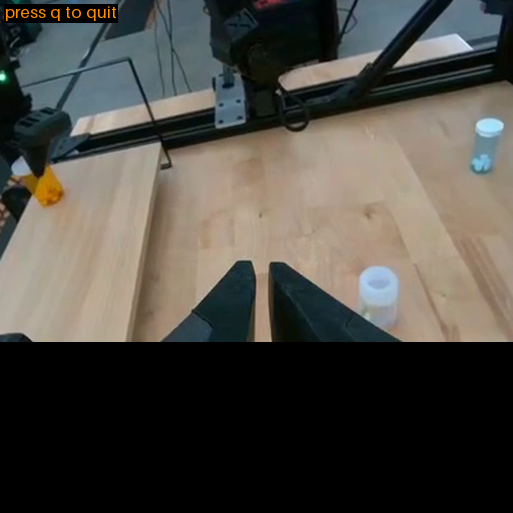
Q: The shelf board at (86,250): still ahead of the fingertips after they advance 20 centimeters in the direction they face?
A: Yes.
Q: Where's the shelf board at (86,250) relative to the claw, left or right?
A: Left.
